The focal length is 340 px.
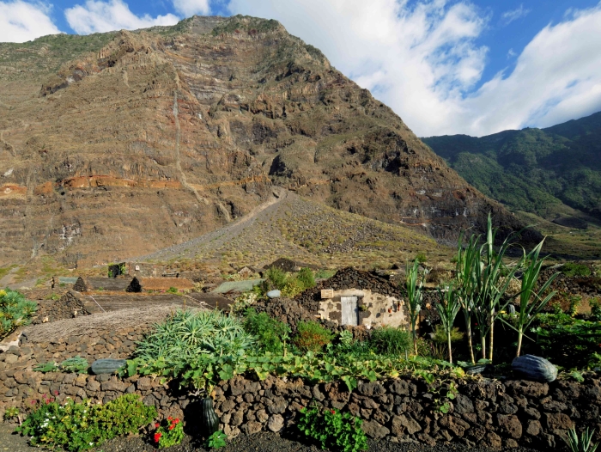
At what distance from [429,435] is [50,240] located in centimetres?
7143

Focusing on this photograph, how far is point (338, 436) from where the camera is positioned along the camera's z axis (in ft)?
18.3

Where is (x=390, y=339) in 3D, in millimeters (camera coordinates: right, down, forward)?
(2551, 3210, 9688)

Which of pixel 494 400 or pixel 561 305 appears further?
pixel 561 305

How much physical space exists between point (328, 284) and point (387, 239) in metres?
48.3

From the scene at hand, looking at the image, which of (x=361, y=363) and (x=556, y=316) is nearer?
(x=361, y=363)

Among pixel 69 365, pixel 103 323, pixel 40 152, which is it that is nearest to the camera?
pixel 69 365

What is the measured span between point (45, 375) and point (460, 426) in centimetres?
847

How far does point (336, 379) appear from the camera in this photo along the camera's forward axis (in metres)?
6.14

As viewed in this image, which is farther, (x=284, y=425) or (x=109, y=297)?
(x=109, y=297)

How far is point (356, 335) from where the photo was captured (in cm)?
1037

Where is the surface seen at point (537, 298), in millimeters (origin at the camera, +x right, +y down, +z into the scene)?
(4093, 1251, 5875)

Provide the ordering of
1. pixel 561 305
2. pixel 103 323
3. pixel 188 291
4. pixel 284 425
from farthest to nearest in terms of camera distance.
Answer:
1. pixel 188 291
2. pixel 561 305
3. pixel 103 323
4. pixel 284 425

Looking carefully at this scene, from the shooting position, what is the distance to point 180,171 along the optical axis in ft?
246

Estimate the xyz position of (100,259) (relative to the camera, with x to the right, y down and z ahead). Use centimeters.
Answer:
(-3337, 567, 5697)

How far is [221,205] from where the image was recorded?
7494 centimetres

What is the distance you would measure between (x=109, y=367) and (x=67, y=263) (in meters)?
59.8

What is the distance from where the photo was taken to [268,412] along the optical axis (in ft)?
20.6

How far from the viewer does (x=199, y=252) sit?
56.9 meters

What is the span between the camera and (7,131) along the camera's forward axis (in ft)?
252

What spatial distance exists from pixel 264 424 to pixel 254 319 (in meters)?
3.48

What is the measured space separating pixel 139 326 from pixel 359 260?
108ft

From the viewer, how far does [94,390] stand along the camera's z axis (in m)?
7.10
